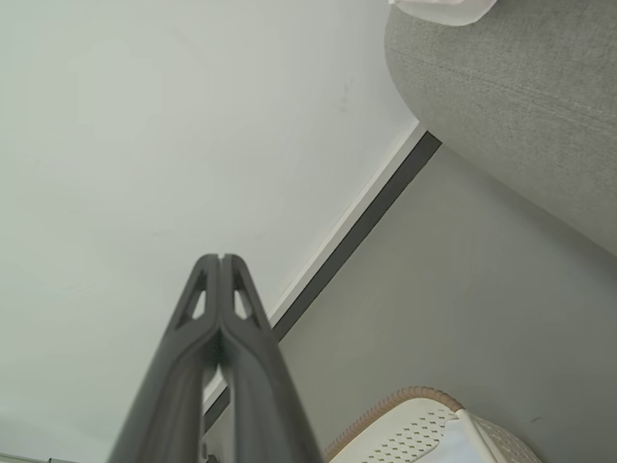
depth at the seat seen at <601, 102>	8 inches
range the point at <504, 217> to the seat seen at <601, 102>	17 inches
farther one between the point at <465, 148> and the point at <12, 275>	the point at <12, 275>
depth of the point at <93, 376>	32 inches
